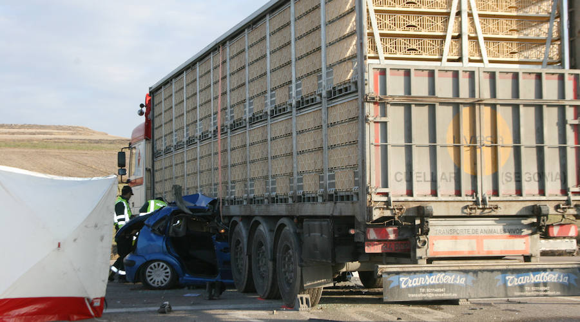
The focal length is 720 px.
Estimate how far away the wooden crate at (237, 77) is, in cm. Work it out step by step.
Opposite edges: (243, 69), (230, 88)
Actual span ≈ 40.8 cm
Span in the image = √((243 - 230)² + (88 - 69)²) = 23 px
Depth = focal length · actual span / span in the image = 720 · 40.8 / 23 = 1277.2 cm
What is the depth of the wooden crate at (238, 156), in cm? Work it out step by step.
Opposite edges: (230, 155), (247, 155)
Actual span ≈ 29.7 cm
Span in the image = 247 - 230 = 17 px
Depth = focal length · actual span / span in the image = 720 · 29.7 / 17 = 1257.9 cm
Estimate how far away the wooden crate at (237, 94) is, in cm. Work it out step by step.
Opposite edges: (243, 86), (230, 104)
Actual span ≈ 39.5 cm
Span in the image = √((243 - 230)² + (104 - 86)²) = 22 px
Depth = focal length · actual span / span in the image = 720 · 39.5 / 22 = 1292.7 cm
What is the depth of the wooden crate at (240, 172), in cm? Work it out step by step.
Opposite edges: (239, 163), (239, 180)
Actual span ≈ 29.1 cm
Span in the image = 180 - 163 = 17 px
Depth = focal length · actual span / span in the image = 720 · 29.1 / 17 = 1232.5 cm
